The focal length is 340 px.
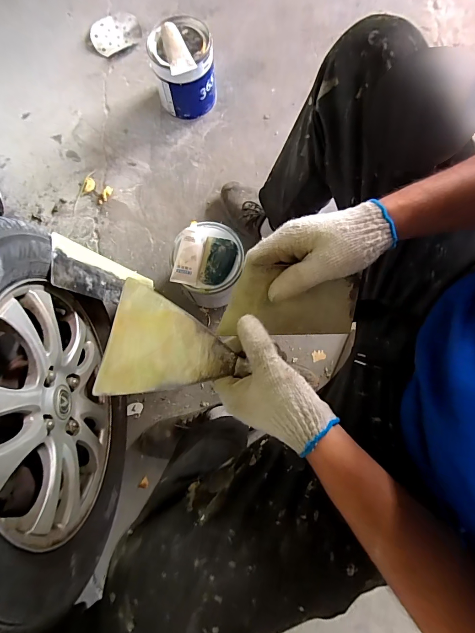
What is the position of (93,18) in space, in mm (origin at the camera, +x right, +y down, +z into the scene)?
(-425, -879, 996)

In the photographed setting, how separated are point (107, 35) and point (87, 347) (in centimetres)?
92.1

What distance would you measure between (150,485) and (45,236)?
0.555m

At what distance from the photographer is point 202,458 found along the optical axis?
0.453 metres

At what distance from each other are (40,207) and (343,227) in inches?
33.79

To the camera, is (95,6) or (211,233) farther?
(95,6)

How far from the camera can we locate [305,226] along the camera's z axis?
302mm

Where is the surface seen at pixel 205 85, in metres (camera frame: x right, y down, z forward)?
(-0.079, -0.566, 0.827)

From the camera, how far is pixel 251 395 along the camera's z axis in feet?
1.018

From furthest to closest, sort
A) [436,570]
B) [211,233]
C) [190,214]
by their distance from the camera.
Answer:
[190,214] → [211,233] → [436,570]

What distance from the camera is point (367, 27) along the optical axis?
375mm

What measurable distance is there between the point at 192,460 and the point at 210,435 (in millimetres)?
85

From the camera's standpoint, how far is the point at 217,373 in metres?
0.332

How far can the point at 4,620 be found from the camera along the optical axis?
33.3 cm

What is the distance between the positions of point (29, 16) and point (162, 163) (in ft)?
2.294

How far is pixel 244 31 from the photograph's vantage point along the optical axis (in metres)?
0.928

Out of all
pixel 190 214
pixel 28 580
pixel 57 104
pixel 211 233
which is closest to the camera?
pixel 28 580

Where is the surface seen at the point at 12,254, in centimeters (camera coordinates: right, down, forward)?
(-28.7, -8.0, 43.2)

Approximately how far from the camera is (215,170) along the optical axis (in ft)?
2.871

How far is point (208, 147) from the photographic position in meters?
0.888

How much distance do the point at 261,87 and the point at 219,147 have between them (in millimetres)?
218

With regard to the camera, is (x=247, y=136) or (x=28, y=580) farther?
(x=247, y=136)

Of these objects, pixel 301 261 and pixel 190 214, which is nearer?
pixel 301 261
